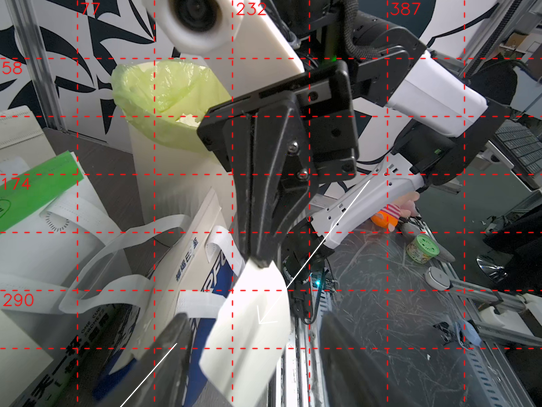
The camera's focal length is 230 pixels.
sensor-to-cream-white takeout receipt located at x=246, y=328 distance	10 cm
